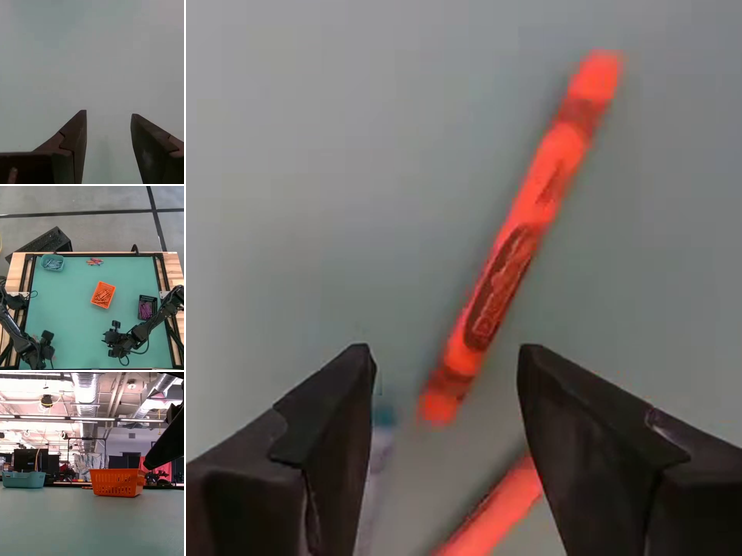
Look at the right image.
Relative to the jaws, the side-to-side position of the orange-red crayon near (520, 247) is 16 mm to the right.
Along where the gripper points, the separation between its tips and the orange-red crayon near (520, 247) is 8 mm.
